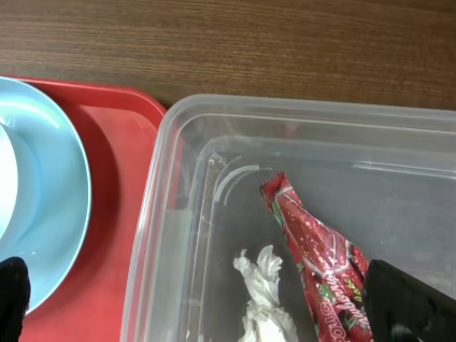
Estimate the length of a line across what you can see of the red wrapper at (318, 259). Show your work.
Actual span ≈ 3.7 cm
Edges: (298, 268), (354, 246)
Span in pixels = √((354 - 298)² + (268 - 246)²) = 60 px
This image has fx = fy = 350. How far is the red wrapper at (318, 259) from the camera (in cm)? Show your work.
Distance from the camera = focal length × actual span / span in pixels = 350 × 3.7 / 60 = 21.6 cm
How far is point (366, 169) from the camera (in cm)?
23.4
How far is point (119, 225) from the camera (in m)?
0.254
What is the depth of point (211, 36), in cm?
27.0
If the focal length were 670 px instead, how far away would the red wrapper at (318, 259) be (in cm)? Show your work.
Distance from the camera = focal length × actual span / span in pixels = 670 × 3.7 / 60 = 41.3 cm
